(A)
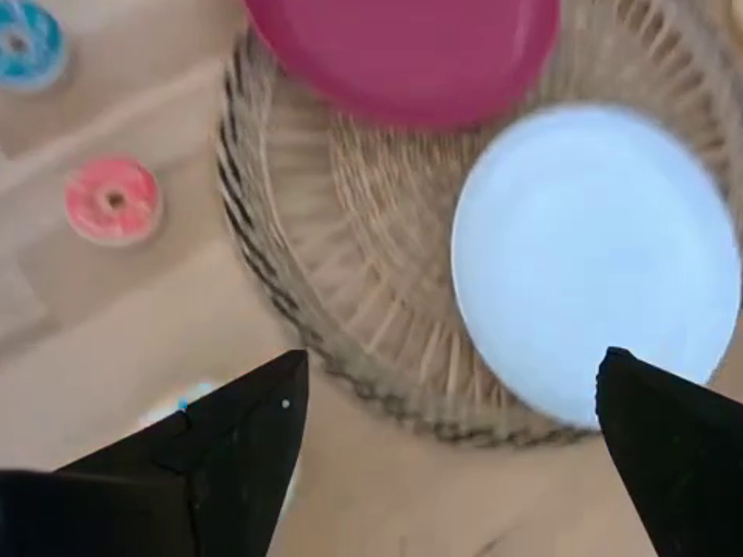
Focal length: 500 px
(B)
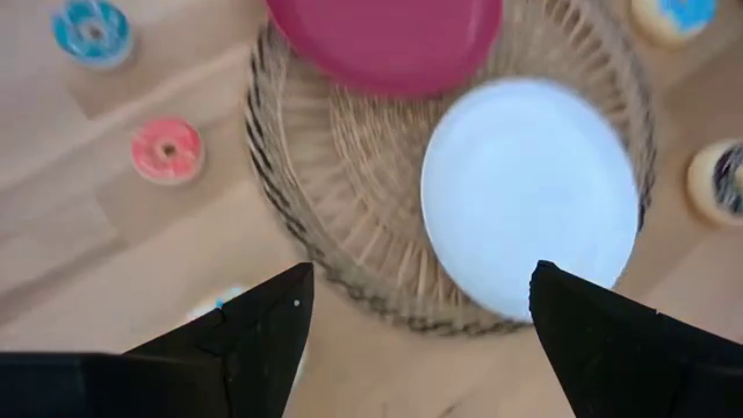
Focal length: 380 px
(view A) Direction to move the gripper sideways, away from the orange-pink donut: right.
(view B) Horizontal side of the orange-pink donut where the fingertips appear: right
